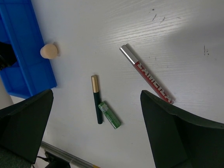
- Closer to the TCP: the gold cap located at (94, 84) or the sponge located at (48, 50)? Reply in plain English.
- My pick is the gold cap.
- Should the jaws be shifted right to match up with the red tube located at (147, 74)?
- Yes
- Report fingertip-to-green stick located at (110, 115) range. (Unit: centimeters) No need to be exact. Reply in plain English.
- Looks like 22 cm.
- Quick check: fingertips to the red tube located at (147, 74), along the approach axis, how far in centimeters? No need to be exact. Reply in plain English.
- Approx. 9 cm.
